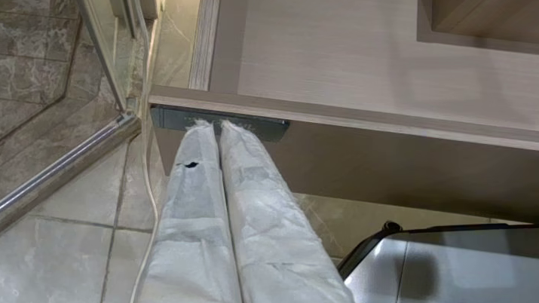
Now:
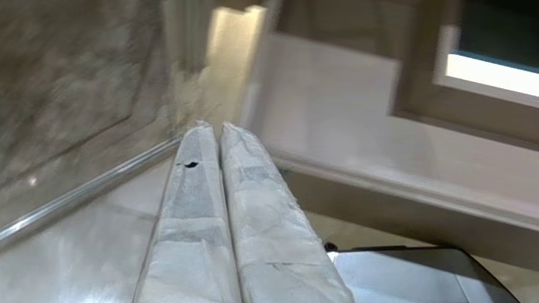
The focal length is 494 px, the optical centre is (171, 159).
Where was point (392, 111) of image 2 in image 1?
[422, 35]
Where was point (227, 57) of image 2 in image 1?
[181, 5]
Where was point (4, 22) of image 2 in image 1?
out of view
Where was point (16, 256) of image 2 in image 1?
out of view
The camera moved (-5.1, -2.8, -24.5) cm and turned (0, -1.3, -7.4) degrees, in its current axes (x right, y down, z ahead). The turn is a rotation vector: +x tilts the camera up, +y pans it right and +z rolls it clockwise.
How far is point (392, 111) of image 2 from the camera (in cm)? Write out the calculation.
Match in image 1: (422, 35)
Lens distortion: small
Without the rotation = (422, 35) rotated by (0, 1.3, 7.4) degrees = (450, 68)
Parallax in x = 450 − 392 = 58 px
Pixels from centre = 450 − 171 = 279 px
Depth = (focal length × move right − pixels from centre × move ahead) / parallax = (494 × (-5.1) − 279 × (-24.5)) / 58 = (-2519.4 − (-6835.5)) / 58 = 4316.1 / 58 = 74.4 cm
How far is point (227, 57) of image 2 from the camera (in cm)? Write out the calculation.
Match in image 1: (181, 5)
Lens distortion: small
Without the rotation = (181, 5) rotated by (0, 1.3, 7.4) degrees = (212, 8)
Parallax in y = 8 − 57 = -49 px
Pixels from centre = 8 − 159 = -151 px
Depth = (focal length × move down − pixels from centre × move ahead) / parallax = (494 × (-2.8) − (-151) × (-24.5)) / (-49) = (-1383.2 − 3699.5) / (-49) = -5082.7 / (-49) = 103.7 cm
